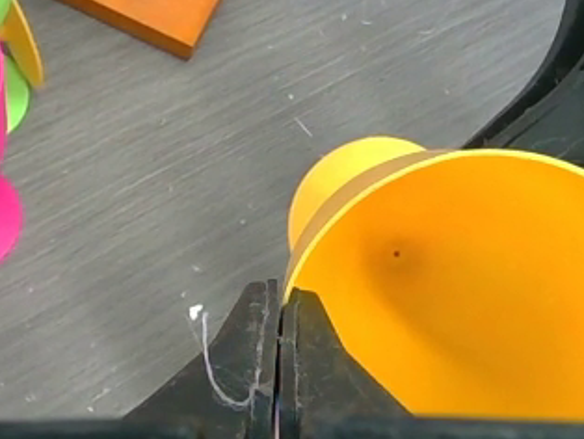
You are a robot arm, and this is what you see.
<question>Give me the range from the camera to the point at (419,395).</question>
<answer>7 inches.</answer>
<question>Is the point at (166,361) at a shallower depth than the point at (434,292)? Return a boolean.</question>
<answer>False</answer>
<question>Is the point at (93,125) or the point at (371,274) the nearer one?</question>
<answer>The point at (371,274).</answer>
<question>Length of the straight line joining the point at (372,36) and the point at (434,292)?</question>
<answer>15 inches.</answer>
<question>Looking at this photo, what's the depth of the point at (372,36)?</question>
<answer>22 inches.</answer>
<question>The point at (432,75) is how far from the camera?</question>
<answer>22 inches.</answer>
